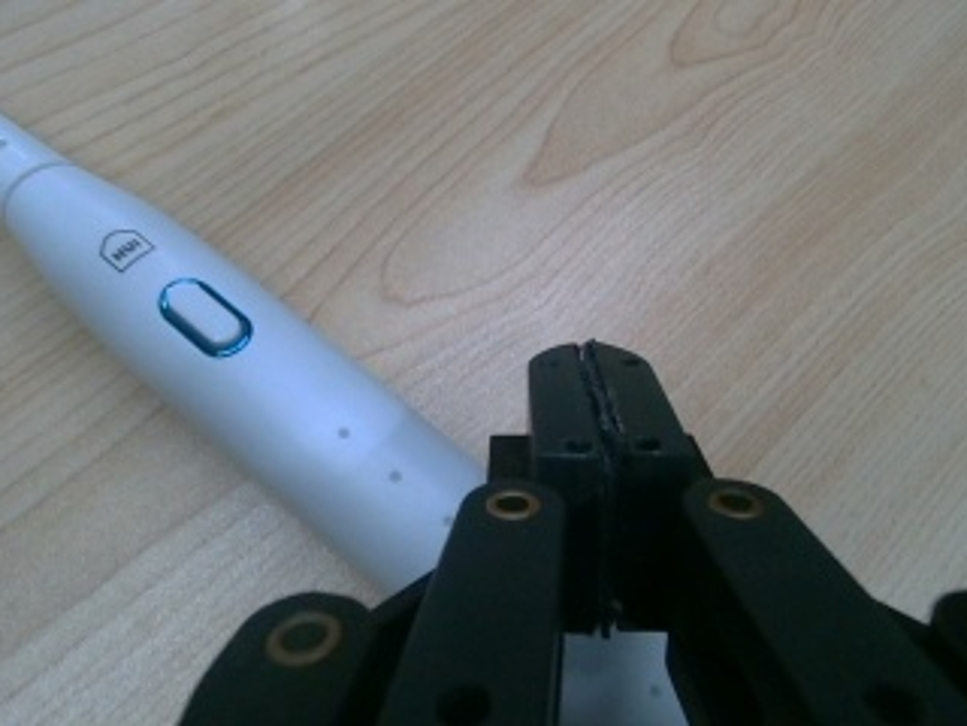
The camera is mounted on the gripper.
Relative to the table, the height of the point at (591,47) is 0.0 cm.
